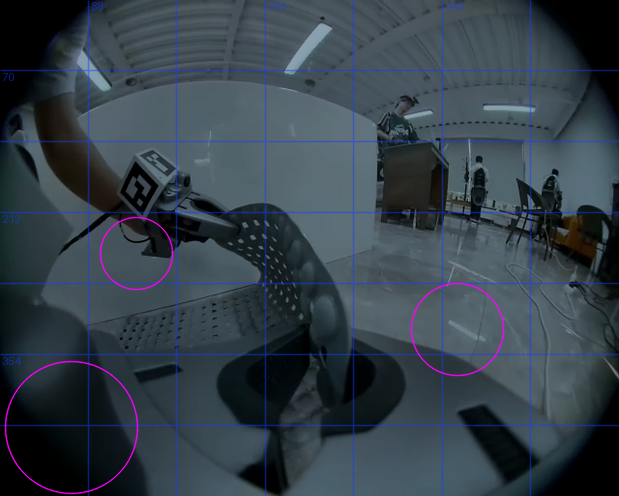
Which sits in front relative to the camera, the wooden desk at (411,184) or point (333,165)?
Point (333,165), by the look of it.

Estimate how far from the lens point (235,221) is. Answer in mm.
Somewhere near 224 millimeters.

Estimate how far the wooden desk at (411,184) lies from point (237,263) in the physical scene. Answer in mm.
Estimated: 1454 millimeters.

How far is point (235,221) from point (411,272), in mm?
Around 541 millimeters, point to point.

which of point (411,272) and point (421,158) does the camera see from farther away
Point (421,158) lies farther out.

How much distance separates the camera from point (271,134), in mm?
I'd estimate 317 millimeters.

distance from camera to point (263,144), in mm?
That's 318 millimeters.

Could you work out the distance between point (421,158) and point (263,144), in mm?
Roughly 1329 millimeters in a straight line.

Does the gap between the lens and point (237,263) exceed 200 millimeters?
yes

